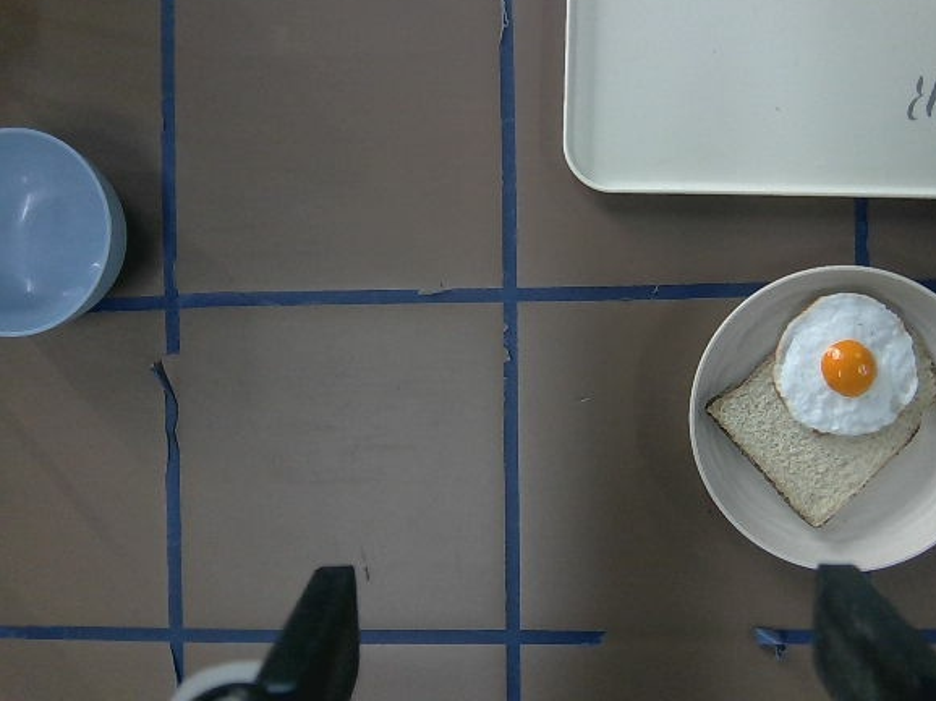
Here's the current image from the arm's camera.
### Which side of the fingers is the plate at 928,486 on, and how far over? Give it in cm. A rough figure will do. Say it as you would aloud.
Twenty-six centimetres to the right

### After going 21 centimetres forward, am I still short of the plate at 928,486?
Yes

